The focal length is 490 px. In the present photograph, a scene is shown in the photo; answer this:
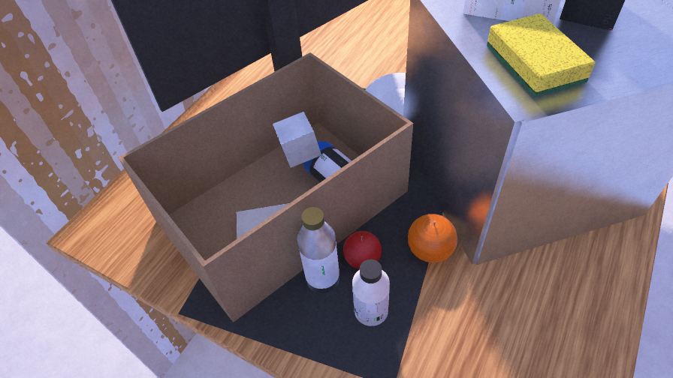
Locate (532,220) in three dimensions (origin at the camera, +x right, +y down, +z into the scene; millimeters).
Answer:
(292, 48, 731)

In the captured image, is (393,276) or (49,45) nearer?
(393,276)

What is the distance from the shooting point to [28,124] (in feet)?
2.923

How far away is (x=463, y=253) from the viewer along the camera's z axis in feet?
2.647

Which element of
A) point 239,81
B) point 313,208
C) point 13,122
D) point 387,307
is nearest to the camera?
point 313,208

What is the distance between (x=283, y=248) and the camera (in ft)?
2.379

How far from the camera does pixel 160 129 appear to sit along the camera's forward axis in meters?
1.194

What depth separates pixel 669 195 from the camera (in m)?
1.939

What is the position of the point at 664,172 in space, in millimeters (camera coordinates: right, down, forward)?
(493, -24, 736)

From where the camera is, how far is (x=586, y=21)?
65.2 centimetres

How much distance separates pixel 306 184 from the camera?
0.916 metres

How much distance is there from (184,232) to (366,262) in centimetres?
36.8

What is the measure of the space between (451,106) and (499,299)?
0.305 m

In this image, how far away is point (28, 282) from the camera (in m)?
1.863

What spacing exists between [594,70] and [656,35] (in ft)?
0.392

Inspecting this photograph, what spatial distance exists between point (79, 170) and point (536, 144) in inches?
35.17

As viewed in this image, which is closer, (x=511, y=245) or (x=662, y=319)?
(x=511, y=245)
